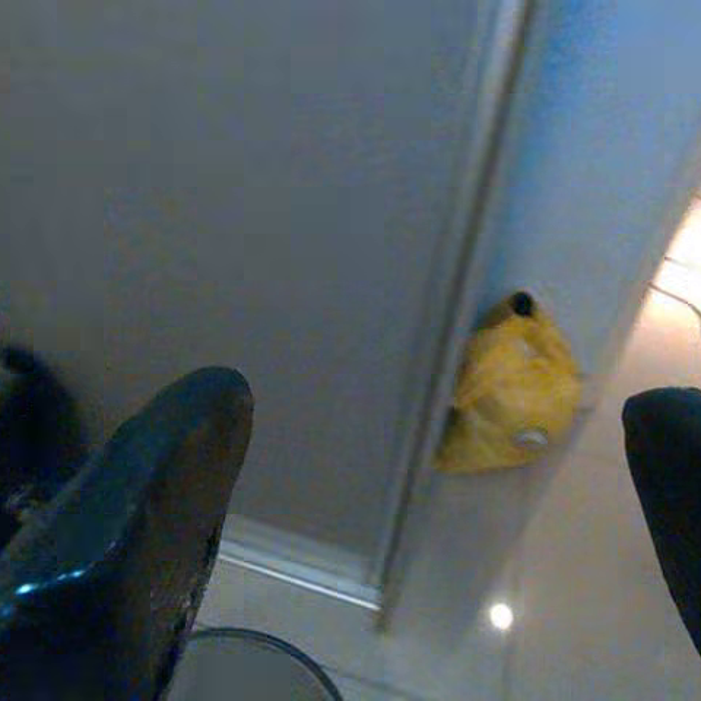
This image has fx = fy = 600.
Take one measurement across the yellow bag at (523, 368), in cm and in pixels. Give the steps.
Physical span ≈ 29.6 cm
Edges: (497, 467), (540, 308)
Span in pixels = sqrt((540 - 497)^2 + (467 - 308)^2) = 165 px
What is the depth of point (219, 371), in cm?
9.7
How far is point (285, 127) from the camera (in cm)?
49.2
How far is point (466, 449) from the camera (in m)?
1.02
